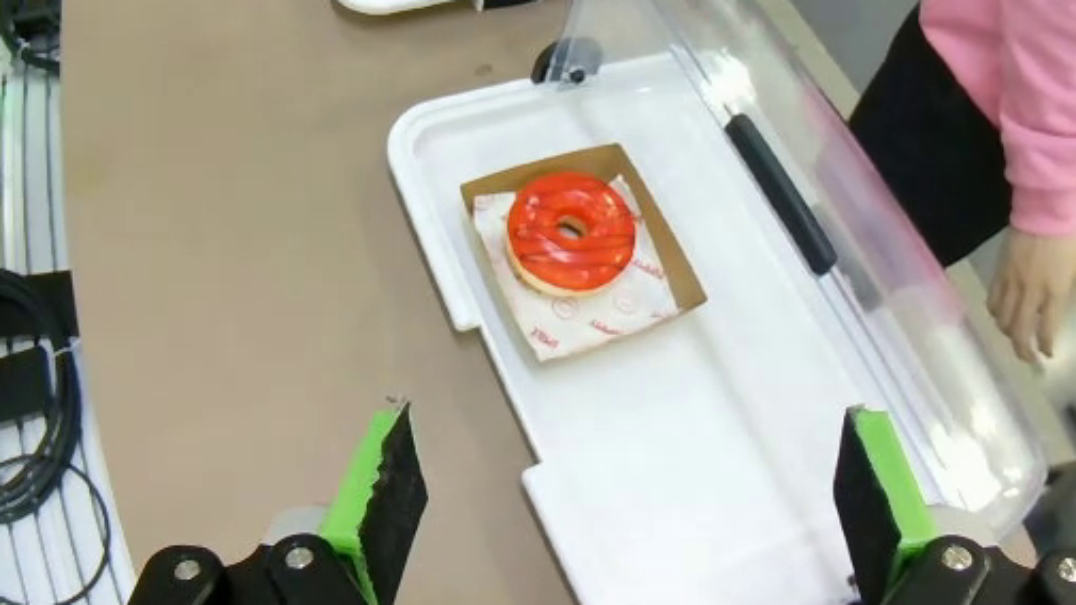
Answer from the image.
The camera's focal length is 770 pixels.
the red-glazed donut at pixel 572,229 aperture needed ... 8.6 centimetres
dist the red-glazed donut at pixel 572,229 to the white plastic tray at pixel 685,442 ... 16.4 centimetres
